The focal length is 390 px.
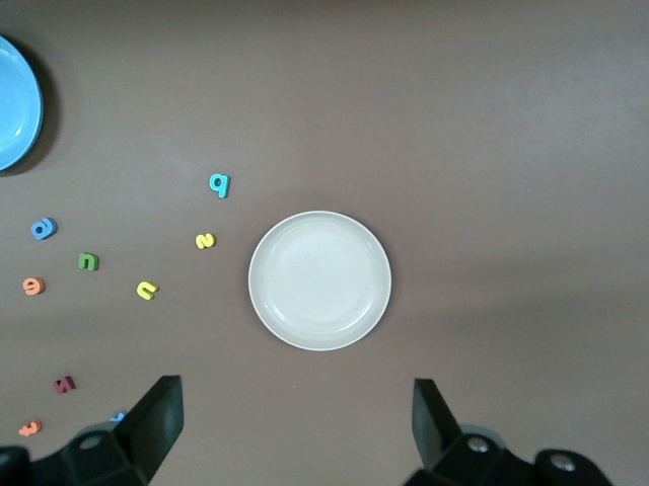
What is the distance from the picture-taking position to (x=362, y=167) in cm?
55.0

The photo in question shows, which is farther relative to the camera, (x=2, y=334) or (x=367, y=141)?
(x=2, y=334)

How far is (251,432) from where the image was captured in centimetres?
60.5

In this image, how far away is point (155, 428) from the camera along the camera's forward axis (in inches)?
4.96

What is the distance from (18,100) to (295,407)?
23.46 inches

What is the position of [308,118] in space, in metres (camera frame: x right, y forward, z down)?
(-0.025, 0.545, -0.175)

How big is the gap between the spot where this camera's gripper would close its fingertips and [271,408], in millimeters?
481

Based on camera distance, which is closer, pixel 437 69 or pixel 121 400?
pixel 437 69

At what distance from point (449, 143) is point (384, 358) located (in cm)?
32.4

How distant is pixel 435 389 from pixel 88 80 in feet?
2.055

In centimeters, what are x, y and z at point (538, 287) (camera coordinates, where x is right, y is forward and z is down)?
(30.5, 56.1, 6.1)

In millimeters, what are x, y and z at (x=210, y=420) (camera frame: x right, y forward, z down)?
(-181, 605, 273)

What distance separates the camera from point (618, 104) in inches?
20.78

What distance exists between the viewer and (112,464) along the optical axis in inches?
3.86

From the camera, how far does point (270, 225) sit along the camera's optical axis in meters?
0.565

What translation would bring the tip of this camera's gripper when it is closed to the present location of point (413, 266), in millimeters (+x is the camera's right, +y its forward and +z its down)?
(135, 400, -28)

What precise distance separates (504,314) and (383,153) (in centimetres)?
29.1

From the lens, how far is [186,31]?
537 millimetres

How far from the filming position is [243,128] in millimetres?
550

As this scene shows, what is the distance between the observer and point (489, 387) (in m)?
0.581

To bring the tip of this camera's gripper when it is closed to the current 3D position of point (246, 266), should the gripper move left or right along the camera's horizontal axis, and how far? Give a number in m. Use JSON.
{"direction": "left", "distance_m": 0.106}

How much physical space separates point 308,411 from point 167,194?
0.386 m

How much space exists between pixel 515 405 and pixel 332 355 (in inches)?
11.22

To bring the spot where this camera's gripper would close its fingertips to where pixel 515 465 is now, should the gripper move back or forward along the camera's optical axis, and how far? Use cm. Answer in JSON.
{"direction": "back", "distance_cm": 6.1}

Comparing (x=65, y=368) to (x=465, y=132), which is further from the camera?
(x=65, y=368)
